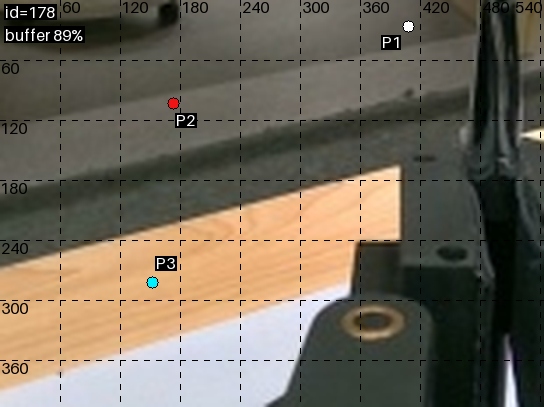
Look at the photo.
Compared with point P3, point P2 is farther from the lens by 1.2 meters.
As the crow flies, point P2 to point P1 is 0.6 meters.
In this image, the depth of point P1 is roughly 1.9 meters.
